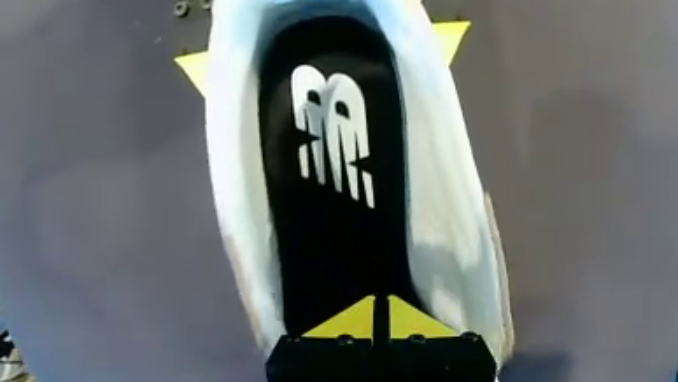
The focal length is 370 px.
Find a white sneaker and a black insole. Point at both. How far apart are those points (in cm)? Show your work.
White sneaker: at (346, 179), depth ≈ 15.0 cm
Black insole: at (330, 100), depth ≈ 14.2 cm
Difference across the image ≈ 3.2 cm
Depth difference = 15.0 − 14.2 = 0.8 cm
Total distance = √(difference across the image² + depth difference²) = √(3.2² + 0.8²) = 3.3 cm
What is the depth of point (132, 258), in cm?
19.0
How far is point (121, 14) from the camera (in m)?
0.175
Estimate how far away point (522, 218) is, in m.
0.199
